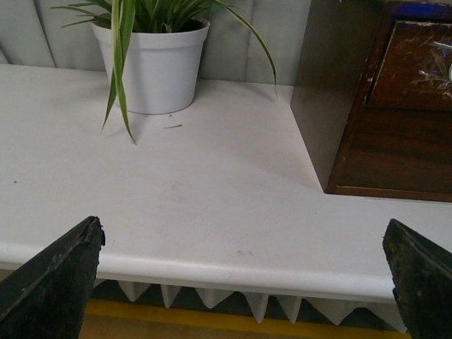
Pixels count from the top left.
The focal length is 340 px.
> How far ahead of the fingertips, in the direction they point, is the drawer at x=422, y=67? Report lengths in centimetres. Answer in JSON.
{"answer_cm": 23.9}
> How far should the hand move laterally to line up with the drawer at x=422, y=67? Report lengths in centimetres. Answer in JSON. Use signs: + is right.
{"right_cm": 19.0}
